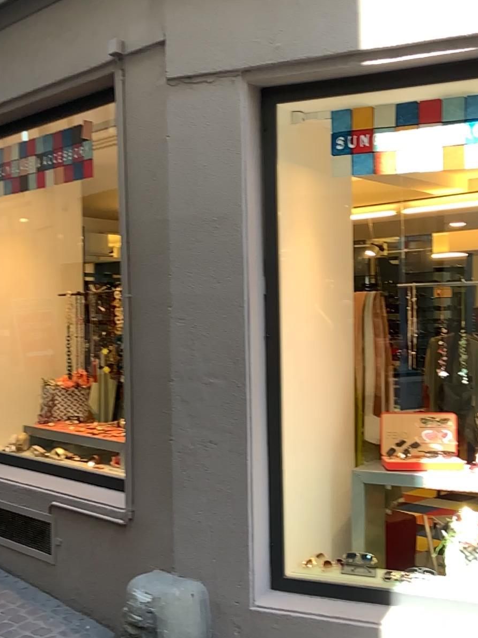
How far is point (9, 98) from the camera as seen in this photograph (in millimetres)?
4891

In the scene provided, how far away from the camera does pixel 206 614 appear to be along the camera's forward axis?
3757 mm

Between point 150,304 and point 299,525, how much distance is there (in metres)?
1.23

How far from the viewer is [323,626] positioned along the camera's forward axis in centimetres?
355

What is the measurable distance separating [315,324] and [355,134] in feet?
3.21

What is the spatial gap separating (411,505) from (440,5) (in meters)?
2.46

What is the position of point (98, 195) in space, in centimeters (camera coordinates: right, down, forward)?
(-81, -71, 500)

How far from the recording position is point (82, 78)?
4408 millimetres

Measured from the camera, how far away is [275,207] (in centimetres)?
378

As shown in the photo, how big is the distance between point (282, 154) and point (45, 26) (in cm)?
163

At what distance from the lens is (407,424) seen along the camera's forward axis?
4283mm

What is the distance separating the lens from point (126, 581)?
4114 mm

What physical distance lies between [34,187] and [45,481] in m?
1.69

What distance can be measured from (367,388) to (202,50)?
188cm

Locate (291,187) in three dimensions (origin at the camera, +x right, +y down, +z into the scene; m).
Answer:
(0.24, -0.60, 3.90)

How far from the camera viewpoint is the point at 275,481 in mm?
3798

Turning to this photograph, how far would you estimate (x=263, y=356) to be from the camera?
12.2ft

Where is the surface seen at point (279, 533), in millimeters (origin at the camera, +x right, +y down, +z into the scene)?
(181, 962, 3835)
